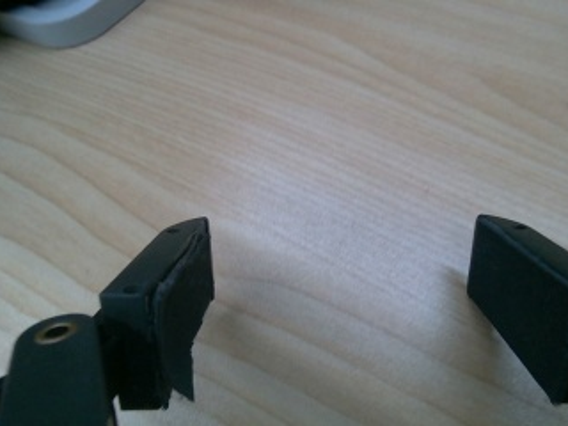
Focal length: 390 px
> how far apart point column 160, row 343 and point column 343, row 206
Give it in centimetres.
about 7.4 centimetres
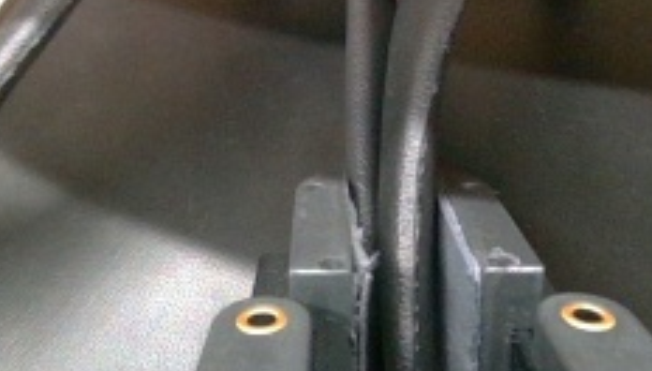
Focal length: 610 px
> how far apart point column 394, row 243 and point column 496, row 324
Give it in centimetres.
about 1.9 centimetres
